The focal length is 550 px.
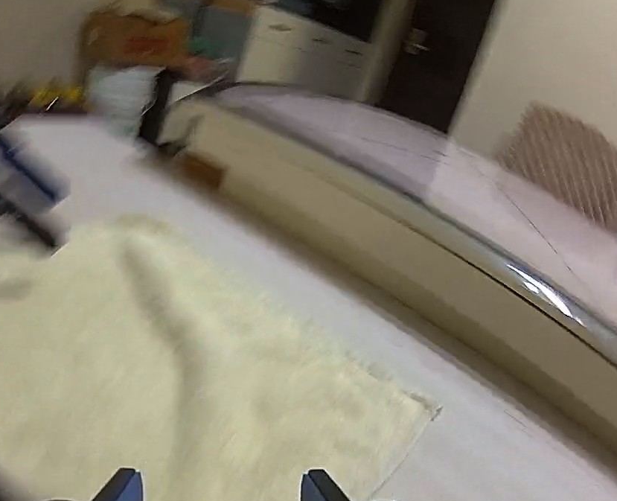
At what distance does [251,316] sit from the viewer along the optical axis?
0.374 m

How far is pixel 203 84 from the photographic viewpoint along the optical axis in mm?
2634

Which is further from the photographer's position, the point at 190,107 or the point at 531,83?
the point at 531,83

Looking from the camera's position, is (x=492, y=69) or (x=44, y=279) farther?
(x=492, y=69)

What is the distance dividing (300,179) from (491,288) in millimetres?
209

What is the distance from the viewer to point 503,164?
1.733 metres

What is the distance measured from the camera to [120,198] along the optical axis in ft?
1.637

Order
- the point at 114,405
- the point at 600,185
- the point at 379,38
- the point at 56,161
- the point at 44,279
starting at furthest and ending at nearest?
the point at 379,38
the point at 600,185
the point at 56,161
the point at 44,279
the point at 114,405

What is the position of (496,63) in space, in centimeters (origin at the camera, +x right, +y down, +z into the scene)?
(68.6, -68.8, 184.6)

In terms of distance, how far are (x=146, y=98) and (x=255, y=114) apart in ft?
6.730

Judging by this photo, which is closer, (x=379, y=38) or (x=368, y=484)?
(x=368, y=484)

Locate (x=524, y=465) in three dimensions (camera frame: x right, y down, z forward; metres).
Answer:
(0.154, 0.140, 0.341)

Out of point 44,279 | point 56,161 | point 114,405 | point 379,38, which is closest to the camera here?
point 114,405

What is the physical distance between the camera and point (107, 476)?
0.698ft

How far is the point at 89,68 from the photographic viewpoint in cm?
231.6

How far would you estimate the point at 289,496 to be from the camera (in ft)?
0.801

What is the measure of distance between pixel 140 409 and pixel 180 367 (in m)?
0.039

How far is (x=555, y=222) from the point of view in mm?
746

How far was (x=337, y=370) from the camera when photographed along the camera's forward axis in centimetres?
35.7

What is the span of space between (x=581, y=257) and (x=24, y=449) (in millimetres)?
603

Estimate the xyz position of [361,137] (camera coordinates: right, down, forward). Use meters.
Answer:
(0.067, -0.141, 0.678)

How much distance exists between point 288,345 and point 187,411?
101 millimetres

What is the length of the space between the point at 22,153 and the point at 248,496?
0.249 metres
